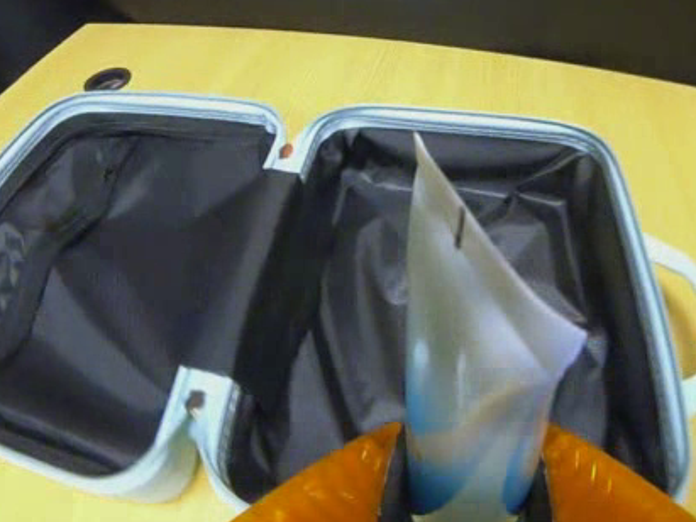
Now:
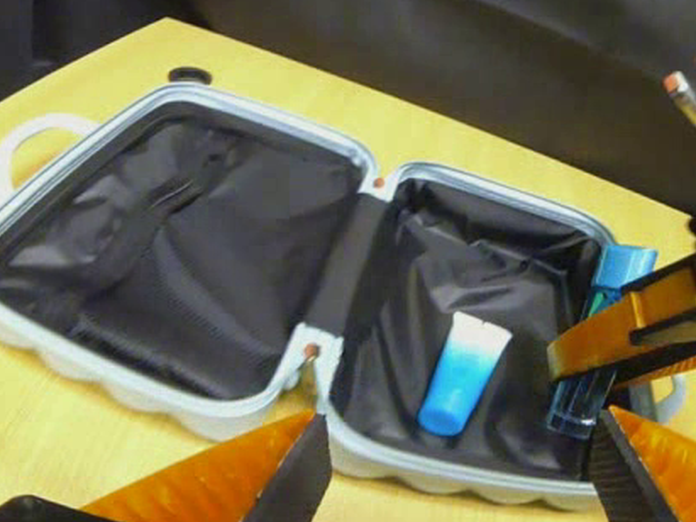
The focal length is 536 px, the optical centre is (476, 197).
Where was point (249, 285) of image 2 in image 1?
[145, 319]
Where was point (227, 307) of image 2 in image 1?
[125, 350]
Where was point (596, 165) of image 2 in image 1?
[595, 54]
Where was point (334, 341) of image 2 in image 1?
[222, 383]
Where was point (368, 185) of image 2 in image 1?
[273, 158]
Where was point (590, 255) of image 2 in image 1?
[588, 174]
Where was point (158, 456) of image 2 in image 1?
out of view
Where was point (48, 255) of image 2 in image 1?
out of view
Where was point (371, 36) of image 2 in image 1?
out of view
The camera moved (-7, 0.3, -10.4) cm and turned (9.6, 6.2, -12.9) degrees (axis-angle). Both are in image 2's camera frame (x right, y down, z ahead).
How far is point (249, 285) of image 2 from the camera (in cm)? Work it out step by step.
Same point in image 1: (145, 319)
Lens distortion: too large to triangulate
Depth by eye: about 30.5 cm
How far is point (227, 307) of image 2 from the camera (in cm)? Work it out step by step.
Same point in image 1: (125, 350)
Lens distortion: too large to triangulate
Depth by eye: about 28.2 cm
